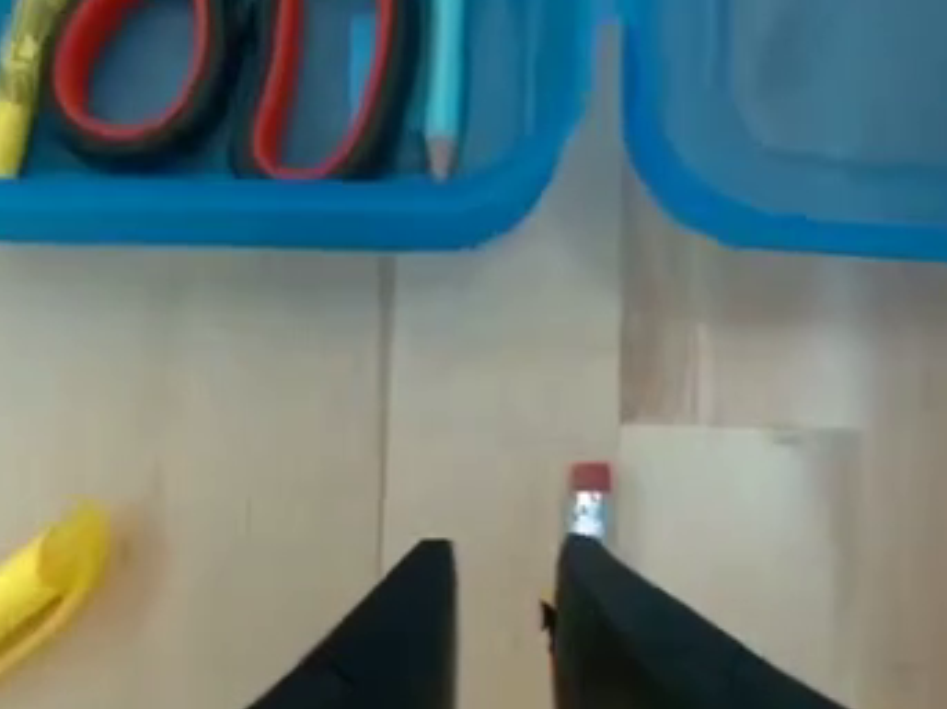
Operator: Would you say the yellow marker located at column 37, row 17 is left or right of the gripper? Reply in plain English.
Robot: Relative to the end effector, the yellow marker located at column 37, row 17 falls on the left.
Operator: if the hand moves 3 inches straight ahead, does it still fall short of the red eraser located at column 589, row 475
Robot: No
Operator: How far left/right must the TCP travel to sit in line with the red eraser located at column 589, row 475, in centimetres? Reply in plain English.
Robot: Taken left-right from the claw, the red eraser located at column 589, row 475 is located 2.1 centimetres right.
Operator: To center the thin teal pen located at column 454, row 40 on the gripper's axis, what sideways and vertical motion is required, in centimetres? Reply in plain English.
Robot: Aligning the claw with the thin teal pen located at column 454, row 40 in the gripper's own frame takes 0.4 centimetres left and 6.5 centimetres up.
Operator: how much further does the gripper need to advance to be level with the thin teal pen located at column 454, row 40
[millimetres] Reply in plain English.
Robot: To be level with the thin teal pen located at column 454, row 40, the gripper must still advance 93 millimetres.
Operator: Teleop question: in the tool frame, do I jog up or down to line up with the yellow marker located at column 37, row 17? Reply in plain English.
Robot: In the gripper's frame, pointing straight at the yellow marker located at column 37, row 17 requires the gripper to move up.
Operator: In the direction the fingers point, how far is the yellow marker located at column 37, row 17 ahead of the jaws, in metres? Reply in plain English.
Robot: Depth-wise, along the approach, the yellow marker located at column 37, row 17 lies in front of the fingers by 0.100 metres.
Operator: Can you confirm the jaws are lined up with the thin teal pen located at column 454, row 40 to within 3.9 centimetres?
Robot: No
